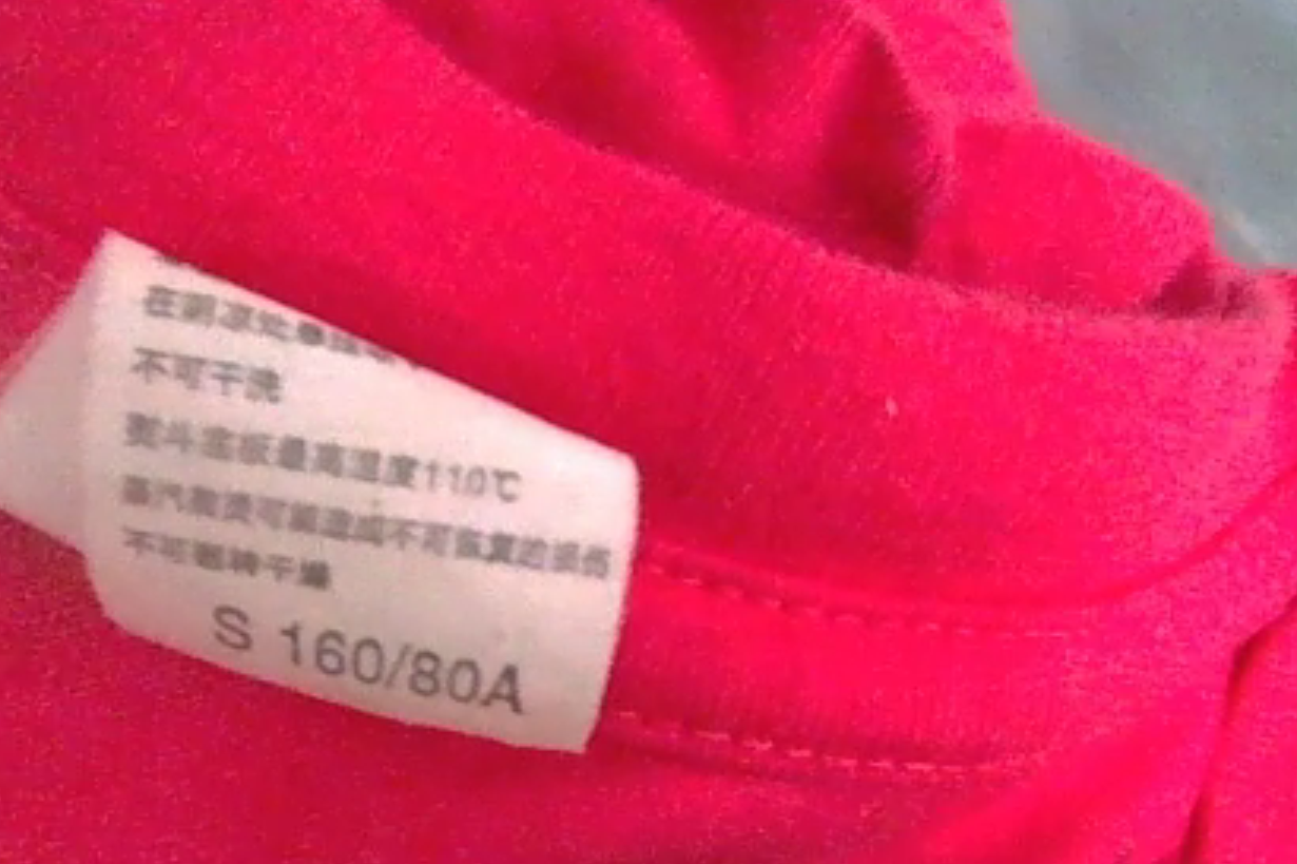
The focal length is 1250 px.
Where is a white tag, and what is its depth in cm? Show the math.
Pixel: (302, 511)
Edges: (4, 380), (613, 646)
Apparent size = √((613 - 4)² + (646 - 380)²) = 665 px
Actual size ≈ 3.3 cm
Distance = focal length × actual size / apparent size = 1250 × 3.3 / 665 = 6.2 cm
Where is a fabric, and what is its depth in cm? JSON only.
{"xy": [1124, 606], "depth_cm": 8.3}
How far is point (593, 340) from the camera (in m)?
0.07
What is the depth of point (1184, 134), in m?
0.13
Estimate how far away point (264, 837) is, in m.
0.07
